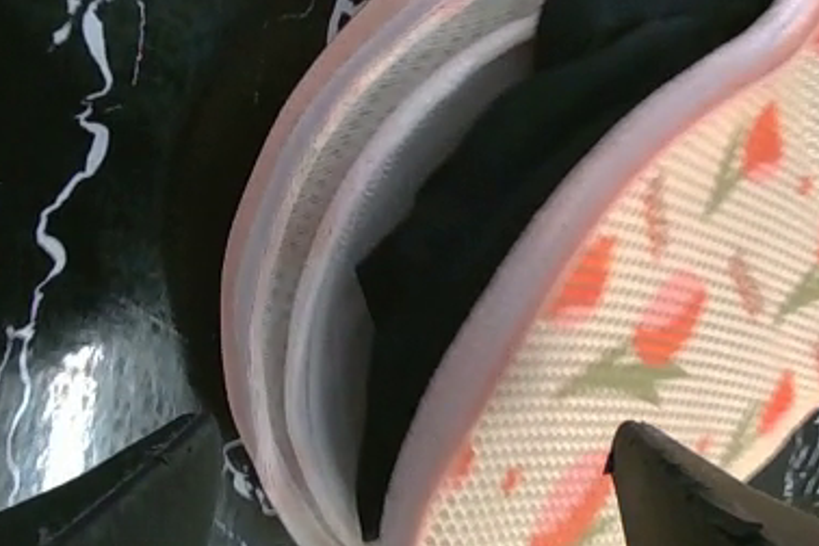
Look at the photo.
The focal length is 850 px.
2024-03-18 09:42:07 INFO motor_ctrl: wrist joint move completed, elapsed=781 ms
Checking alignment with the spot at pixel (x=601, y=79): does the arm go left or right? right
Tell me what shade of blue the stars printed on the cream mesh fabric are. The cream mesh fabric isn't printed with blue stars but with red and pink flowers and green leaves.
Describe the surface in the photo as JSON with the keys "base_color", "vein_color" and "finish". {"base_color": "black", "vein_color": "white", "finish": "glossy"}
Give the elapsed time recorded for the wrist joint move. 781 ms
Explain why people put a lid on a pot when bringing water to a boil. A lid traps heat and steam, so the water boils faster and uses less energy.
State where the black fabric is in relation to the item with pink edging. The black fabric is inside the open, pink-edged mesh item.
